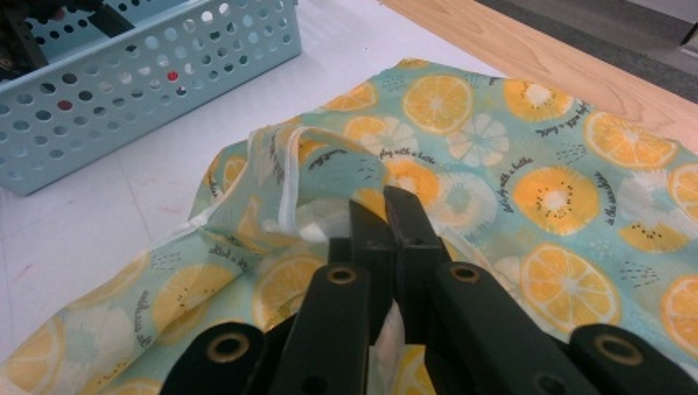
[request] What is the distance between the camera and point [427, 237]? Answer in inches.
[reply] around 3.3 inches
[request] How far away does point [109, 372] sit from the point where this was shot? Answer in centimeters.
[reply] around 17.4 centimeters
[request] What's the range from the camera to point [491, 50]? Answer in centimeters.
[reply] around 35.1 centimeters
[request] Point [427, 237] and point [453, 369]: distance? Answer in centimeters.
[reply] around 3.0 centimeters
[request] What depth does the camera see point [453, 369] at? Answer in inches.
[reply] around 2.5 inches
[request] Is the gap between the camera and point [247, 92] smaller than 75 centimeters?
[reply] yes
